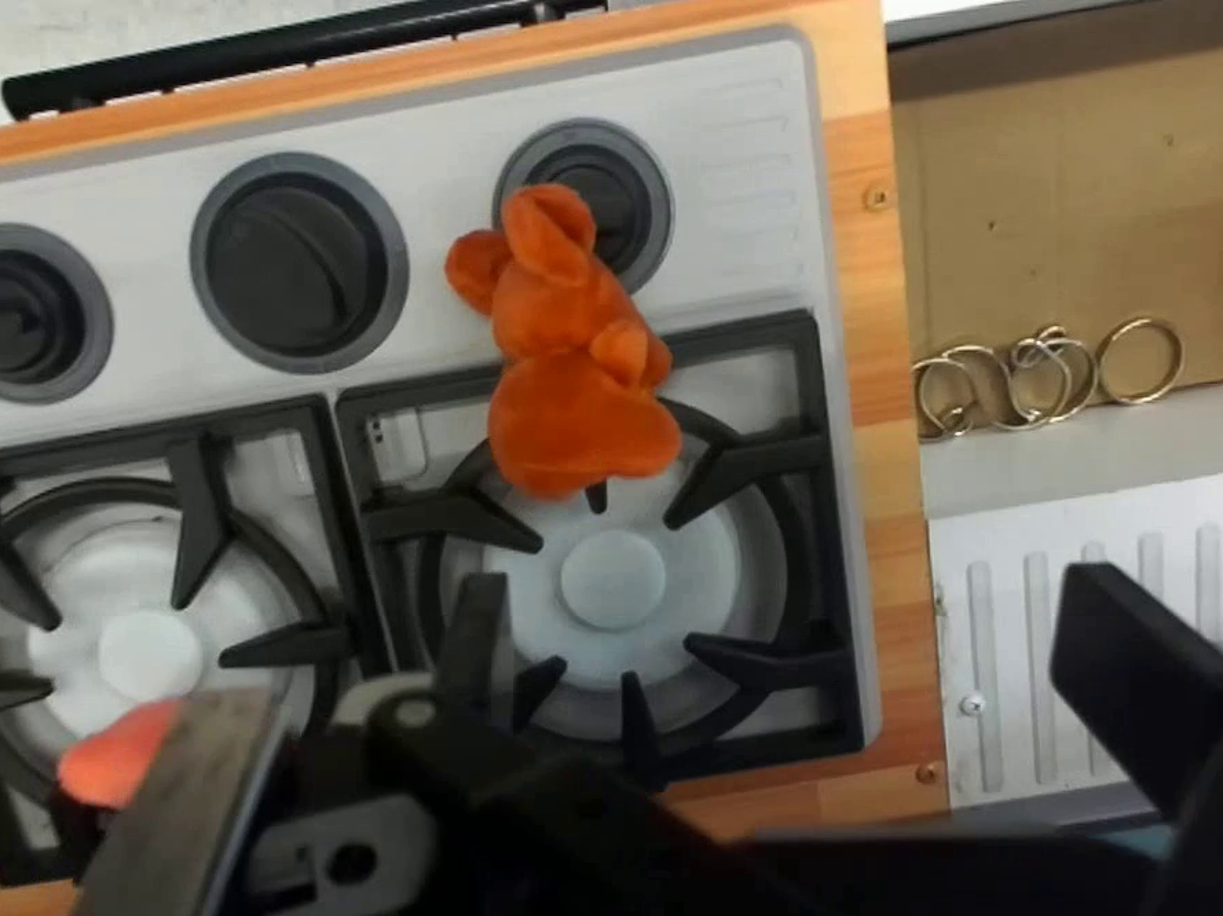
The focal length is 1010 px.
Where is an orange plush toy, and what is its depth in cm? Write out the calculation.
Pixel: (583, 428)
Endpoints: (525, 187), (601, 480)
Size in the image = sqrt((601 - 525)^2 + (480 - 187)^2) = 303 px
True size: about 6.9 cm
Distance from the camera = focal length * true size / size in the image = 1010 * 6.9 / 303 = 23.0 cm
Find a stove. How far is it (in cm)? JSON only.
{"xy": [149, 352], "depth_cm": 28.2}
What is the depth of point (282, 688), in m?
0.30
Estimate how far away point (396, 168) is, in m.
0.27
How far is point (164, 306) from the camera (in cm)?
27.8
